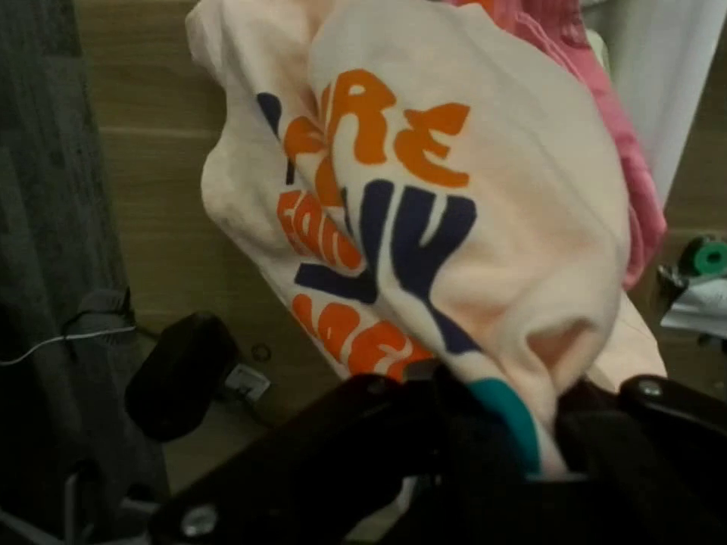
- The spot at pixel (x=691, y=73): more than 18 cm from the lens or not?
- Yes.
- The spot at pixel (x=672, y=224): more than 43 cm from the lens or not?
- Yes.
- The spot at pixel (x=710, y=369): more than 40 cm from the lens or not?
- Yes.
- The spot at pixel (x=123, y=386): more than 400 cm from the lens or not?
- No.
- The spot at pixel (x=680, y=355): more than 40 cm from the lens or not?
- Yes.
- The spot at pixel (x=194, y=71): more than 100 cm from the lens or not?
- No.
